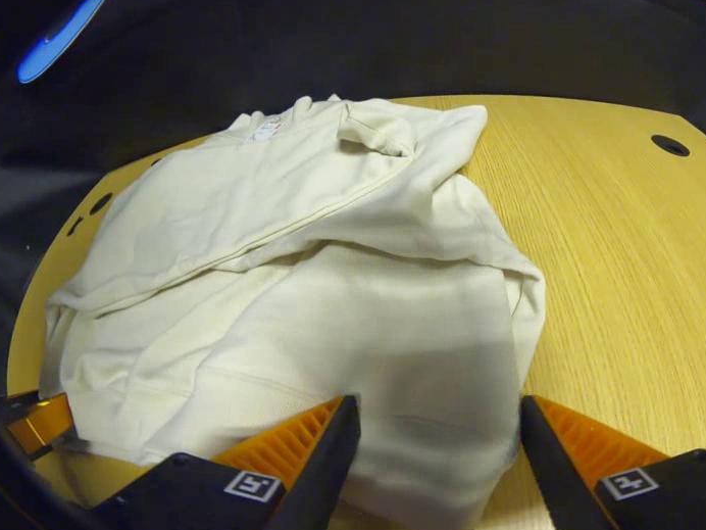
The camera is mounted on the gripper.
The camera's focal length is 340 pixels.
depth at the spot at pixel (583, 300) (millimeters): 164
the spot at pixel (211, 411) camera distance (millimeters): 133
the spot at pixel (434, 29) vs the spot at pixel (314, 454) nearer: spot at pixel (314, 454)
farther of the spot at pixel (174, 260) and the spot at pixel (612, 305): spot at pixel (174, 260)
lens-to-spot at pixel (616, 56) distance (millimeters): 246
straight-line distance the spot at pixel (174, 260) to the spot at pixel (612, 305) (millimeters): 329
